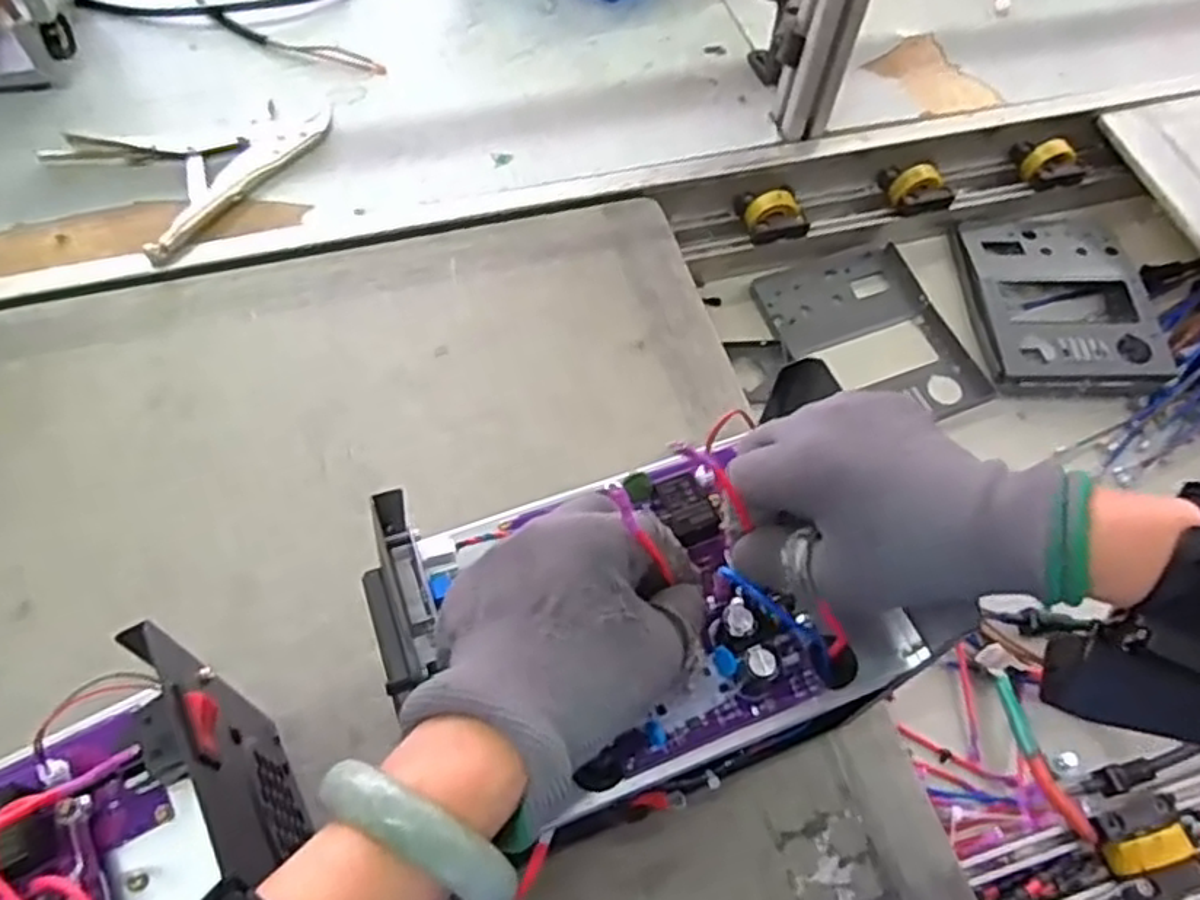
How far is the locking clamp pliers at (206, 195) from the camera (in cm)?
71.4
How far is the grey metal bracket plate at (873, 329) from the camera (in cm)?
76.2
